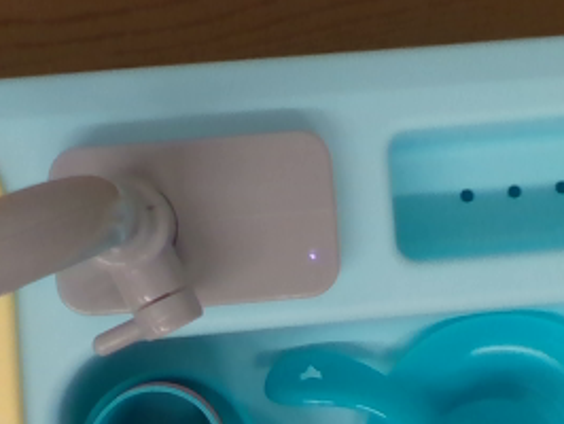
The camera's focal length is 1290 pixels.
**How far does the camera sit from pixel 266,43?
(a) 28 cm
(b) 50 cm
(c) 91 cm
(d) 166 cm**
b

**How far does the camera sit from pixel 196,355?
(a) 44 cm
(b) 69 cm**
a

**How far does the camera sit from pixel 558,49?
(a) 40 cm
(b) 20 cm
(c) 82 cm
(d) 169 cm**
a

